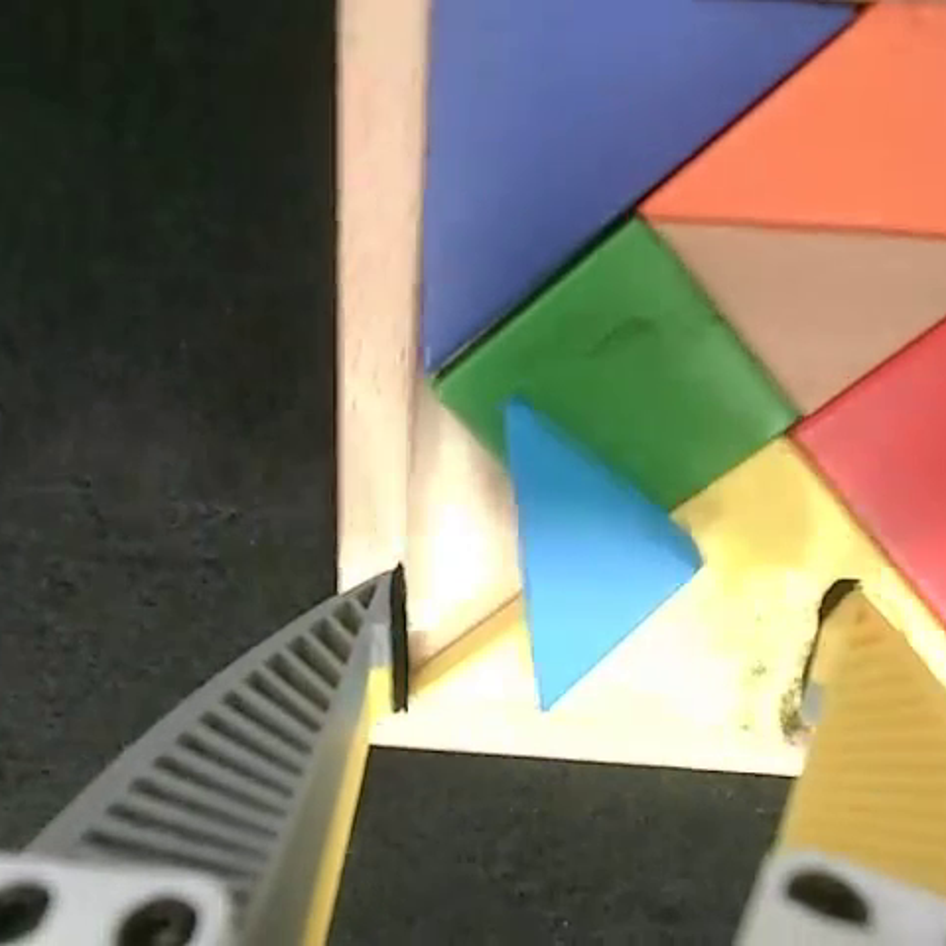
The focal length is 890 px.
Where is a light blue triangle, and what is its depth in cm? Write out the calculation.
Pixel: (586, 542)
Opposite edges: (520, 555), (687, 535)
Apparent size = sqrt((687 - 520)^2 + (555 - 535)^2) = 168 px
Physical size ≈ 2.3 cm
Distance = focal length * physical size / apparent size = 890 * 2.3 / 168 = 12.2 cm
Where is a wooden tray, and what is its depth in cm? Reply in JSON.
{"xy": [369, 294], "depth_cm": 11.5}
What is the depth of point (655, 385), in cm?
11.8
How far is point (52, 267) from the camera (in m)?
0.121
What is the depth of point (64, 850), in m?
0.077
